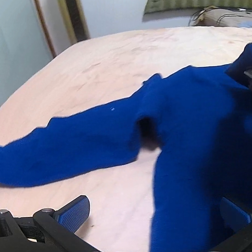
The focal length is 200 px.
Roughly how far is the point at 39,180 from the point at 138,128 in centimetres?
12.3

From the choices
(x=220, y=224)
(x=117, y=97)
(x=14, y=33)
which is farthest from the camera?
(x=14, y=33)

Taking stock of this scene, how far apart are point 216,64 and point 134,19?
1.19 m

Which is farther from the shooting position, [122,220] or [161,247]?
[122,220]

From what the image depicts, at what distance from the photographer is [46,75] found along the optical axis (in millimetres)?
496

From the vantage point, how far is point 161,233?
13.2 cm

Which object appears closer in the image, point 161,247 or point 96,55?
point 161,247

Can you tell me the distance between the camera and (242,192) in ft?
0.45

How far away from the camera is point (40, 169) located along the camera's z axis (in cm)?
22.0

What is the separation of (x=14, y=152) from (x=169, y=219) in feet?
0.73

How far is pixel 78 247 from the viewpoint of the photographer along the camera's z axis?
0.210ft

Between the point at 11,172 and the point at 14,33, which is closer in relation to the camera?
the point at 11,172

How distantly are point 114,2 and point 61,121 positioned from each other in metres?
1.30

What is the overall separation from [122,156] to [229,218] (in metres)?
0.12

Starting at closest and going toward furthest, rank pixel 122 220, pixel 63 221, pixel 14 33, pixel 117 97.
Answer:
pixel 63 221, pixel 122 220, pixel 117 97, pixel 14 33

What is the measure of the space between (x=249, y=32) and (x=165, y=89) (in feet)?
1.51

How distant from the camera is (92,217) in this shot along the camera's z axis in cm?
15.9

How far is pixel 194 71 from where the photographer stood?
12.09 inches

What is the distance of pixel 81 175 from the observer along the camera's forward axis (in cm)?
20.1

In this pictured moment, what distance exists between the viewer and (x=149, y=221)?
145 mm

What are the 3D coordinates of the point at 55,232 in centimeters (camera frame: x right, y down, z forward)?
(-3.1, 4.3, 7.3)

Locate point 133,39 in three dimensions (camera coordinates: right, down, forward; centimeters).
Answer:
(1.6, -25.7, 57.0)

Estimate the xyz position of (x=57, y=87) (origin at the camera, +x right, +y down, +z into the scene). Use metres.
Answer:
(-0.143, -0.081, 0.402)
